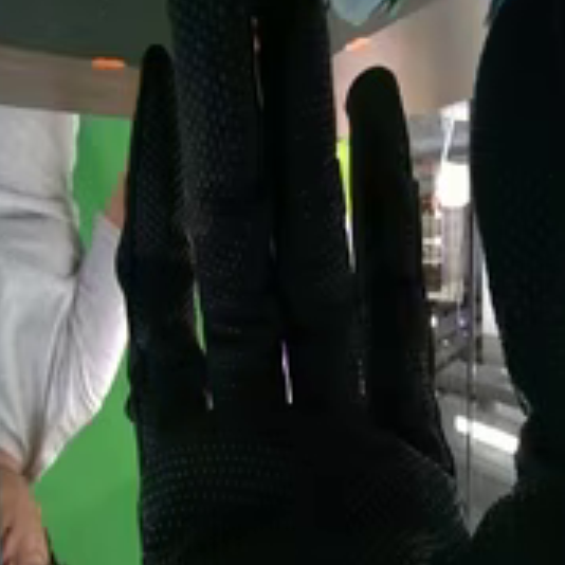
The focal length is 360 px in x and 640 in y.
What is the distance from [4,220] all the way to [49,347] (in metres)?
0.132

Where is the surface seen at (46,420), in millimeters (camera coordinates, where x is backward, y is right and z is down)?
(-621, -398, 131)

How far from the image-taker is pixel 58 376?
629 mm

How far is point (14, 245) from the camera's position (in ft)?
1.942

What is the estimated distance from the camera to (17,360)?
23.60 inches

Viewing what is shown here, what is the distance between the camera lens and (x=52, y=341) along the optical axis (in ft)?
2.059

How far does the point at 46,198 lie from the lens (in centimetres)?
63.9

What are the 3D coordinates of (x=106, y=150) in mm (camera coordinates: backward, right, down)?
(-972, -470, -198)

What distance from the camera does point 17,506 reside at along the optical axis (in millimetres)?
588

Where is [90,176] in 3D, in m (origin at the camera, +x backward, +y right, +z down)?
(-0.962, -0.505, -0.158)

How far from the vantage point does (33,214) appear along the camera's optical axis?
62.0 centimetres

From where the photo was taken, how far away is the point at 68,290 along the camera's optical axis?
63.5 centimetres

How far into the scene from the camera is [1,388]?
58.2cm
